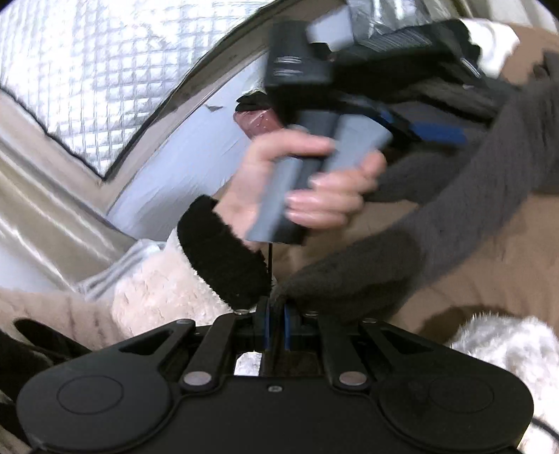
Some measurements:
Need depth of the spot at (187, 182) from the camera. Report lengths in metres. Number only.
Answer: 0.995
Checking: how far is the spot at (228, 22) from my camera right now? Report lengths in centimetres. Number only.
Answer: 65.9
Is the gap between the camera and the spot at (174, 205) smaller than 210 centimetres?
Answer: Yep
